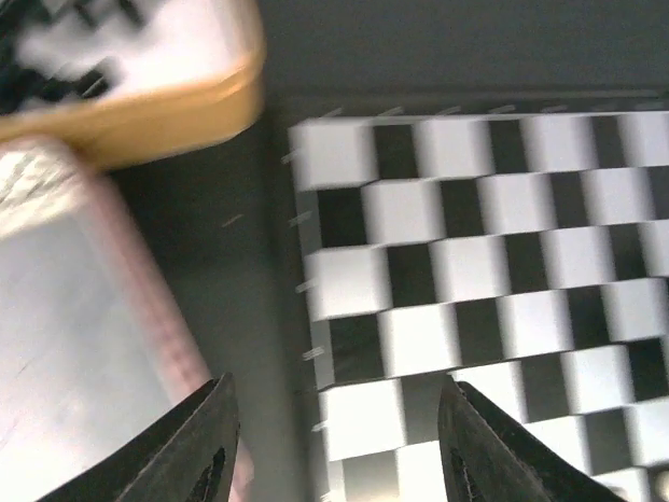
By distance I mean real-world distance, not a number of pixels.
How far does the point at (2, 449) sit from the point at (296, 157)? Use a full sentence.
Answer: The straight-line distance between the point at (296, 157) and the point at (2, 449) is 184 mm.
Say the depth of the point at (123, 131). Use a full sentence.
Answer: The depth of the point at (123, 131) is 175 mm.
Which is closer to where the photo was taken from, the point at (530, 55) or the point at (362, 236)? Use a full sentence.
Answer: Of the point at (530, 55) and the point at (362, 236), the one in front from the camera's view is the point at (362, 236).
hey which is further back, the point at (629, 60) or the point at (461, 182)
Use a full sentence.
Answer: When the point at (629, 60) and the point at (461, 182) are compared by camera distance, the farther is the point at (629, 60).
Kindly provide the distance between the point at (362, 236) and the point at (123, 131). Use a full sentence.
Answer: Measured point to point, the point at (362, 236) and the point at (123, 131) are 114 mm apart.
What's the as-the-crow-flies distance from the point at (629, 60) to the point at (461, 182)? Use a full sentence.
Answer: The distance from the point at (629, 60) to the point at (461, 182) is 156 mm.
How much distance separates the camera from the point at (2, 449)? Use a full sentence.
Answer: In camera coordinates, the point at (2, 449) has a depth of 182 mm.
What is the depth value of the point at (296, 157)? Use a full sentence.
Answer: The camera is separated from the point at (296, 157) by 206 mm.
